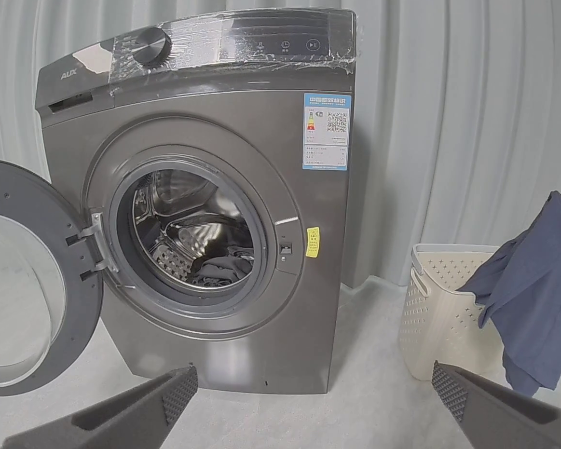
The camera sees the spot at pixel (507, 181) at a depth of 87.4 cm.
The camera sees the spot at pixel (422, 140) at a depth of 82.2 cm.
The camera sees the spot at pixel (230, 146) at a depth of 38.2 cm.
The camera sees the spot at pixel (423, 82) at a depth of 75.5 cm.
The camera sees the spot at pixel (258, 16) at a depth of 30.1 cm.
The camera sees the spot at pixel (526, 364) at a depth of 21.5 cm.
